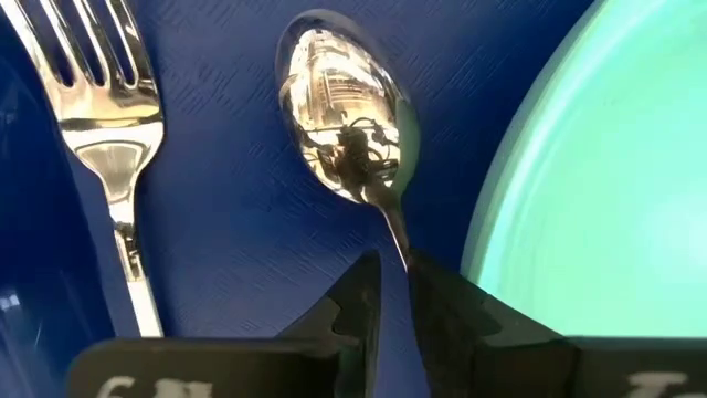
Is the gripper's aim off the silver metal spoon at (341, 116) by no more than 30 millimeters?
no
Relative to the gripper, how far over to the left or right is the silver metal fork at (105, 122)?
7.5 centimeters left
